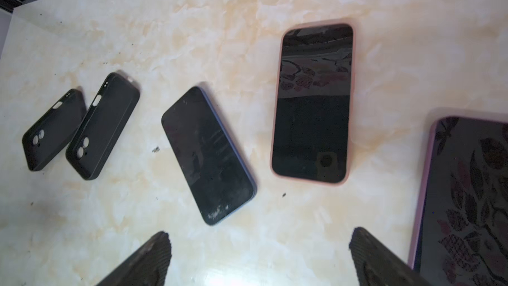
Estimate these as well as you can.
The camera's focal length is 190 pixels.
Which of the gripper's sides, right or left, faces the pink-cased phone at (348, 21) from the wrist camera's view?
Right.

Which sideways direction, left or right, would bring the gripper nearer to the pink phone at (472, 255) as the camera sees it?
Right.

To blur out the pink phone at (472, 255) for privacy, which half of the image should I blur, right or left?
Right.

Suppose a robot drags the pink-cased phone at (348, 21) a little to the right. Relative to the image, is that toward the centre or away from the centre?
Away from the centre.

